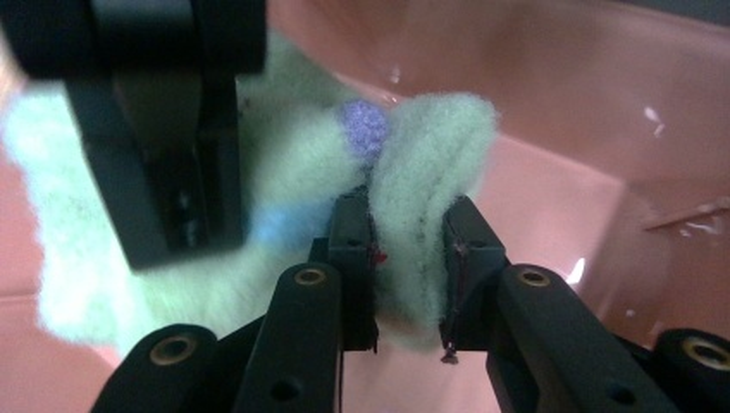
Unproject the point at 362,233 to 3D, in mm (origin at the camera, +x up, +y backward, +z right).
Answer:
(-6, -81, -1)

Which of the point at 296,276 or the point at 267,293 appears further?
the point at 267,293

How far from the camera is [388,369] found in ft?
0.478

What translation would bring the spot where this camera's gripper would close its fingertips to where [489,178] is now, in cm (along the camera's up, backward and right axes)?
(1.9, -3.5, 4.0)

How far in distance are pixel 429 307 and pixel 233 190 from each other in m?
0.050

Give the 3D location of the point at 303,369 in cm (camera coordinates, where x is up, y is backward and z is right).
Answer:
(-2.2, -5.0, -0.8)

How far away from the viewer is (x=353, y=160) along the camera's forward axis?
0.095 meters

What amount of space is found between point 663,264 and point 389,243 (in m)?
0.104

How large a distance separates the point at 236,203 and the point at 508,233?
10.9 centimetres

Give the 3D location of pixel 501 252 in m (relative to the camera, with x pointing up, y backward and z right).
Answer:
(-0.009, -0.075, 0.027)

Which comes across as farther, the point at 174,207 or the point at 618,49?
the point at 618,49

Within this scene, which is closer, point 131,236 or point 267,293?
point 131,236

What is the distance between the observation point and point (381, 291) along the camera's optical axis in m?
0.089

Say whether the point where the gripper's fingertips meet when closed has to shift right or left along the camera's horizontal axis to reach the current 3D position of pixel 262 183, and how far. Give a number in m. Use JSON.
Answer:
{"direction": "left", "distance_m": 0.039}

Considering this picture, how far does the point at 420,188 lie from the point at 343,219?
0.020m

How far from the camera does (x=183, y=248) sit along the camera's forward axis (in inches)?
2.89

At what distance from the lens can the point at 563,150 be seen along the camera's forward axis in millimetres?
143

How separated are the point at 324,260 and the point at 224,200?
0.081 ft

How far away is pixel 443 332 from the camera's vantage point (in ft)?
0.284

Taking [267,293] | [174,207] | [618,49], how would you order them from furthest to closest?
[618,49] > [267,293] > [174,207]

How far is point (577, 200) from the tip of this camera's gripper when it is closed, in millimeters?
75

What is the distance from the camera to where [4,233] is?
0.564ft

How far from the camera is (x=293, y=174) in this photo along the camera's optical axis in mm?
103

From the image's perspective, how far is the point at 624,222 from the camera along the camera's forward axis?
133 millimetres

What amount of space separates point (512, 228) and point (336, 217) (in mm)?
85

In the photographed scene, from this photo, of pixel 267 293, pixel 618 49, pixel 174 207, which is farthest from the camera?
pixel 618 49

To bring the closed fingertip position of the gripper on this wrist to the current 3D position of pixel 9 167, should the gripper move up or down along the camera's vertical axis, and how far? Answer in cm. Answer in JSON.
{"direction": "up", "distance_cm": 2.5}
